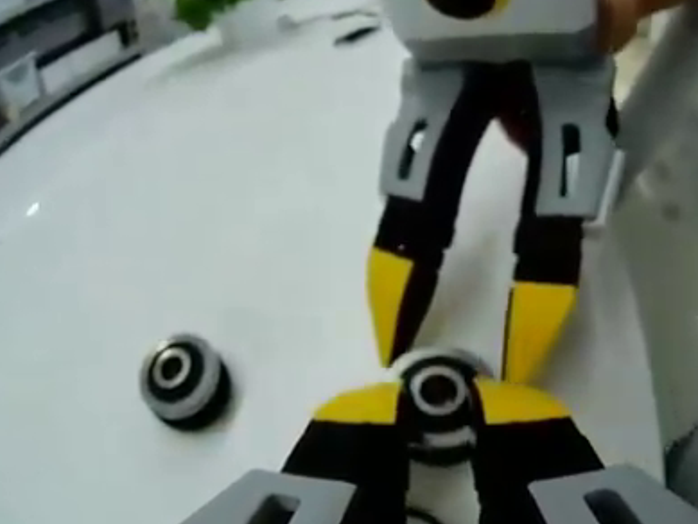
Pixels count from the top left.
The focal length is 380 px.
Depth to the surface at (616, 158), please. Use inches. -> 3.9
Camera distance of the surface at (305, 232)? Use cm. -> 22.8
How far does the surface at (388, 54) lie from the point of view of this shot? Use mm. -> 476
